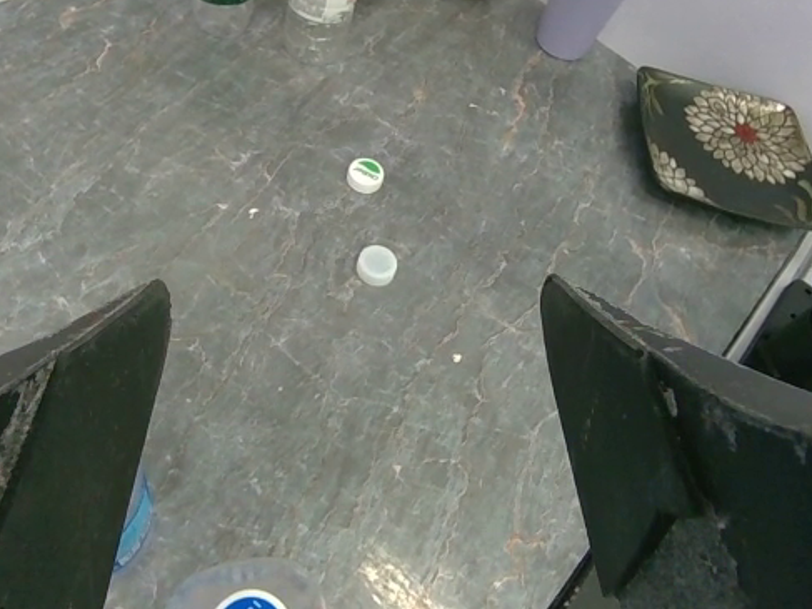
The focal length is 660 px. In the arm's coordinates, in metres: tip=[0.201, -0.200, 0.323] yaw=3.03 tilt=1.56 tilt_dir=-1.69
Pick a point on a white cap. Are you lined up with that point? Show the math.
White cap: pixel (379, 264)
Going straight down, the gripper lands at: (272, 566)
Gap right in the image ≈ 0.068 m
Gap up in the image ≈ 0.221 m
Image right, in the arm's axes = (cos(yaw), sin(yaw)) = (cos(3.03), sin(3.03)) = (-0.994, 0.111)
Image up, in the arm's axes = (-sin(yaw), cos(yaw)) = (-0.111, -0.994)
Move = gap right · image right + gap up · image up = 0.068 · (-0.994, 0.111) + 0.221 · (-0.111, -0.994) = (-0.092, -0.212) m
New position = tip + move = (0.201, -0.200) + (-0.092, -0.212) = (0.109, -0.412) m
Distance to move = √((-0.092)² + (-0.212)²) = 0.231 m
Lined up (within 0.02 m)? 0.231 ≥ 0.02, so no
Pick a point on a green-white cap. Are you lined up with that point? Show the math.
Green-white cap: pixel (365, 172)
Going straight down, the gripper lands at: (272, 566)
Gap right in the image ≈ 0.057 m
Gap up in the image ≈ 0.314 m
Image right, in the arm's axes = (cos(yaw), sin(yaw)) = (cos(3.03), sin(3.03)) = (-0.994, 0.111)
Image up, in the arm's axes = (-sin(yaw), cos(yaw)) = (-0.111, -0.994)
Move = gap right · image right + gap up · image up = 0.057 · (-0.994, 0.111) + 0.314 · (-0.111, -0.994) = (-0.092, -0.306) m
New position = tip + move = (0.201, -0.200) + (-0.092, -0.306) = (0.109, -0.506) m
Distance to move = √((-0.092)² + (-0.306)²) = 0.320 m
Lined up (within 0.02 m)? 0.320 ≥ 0.02, so no
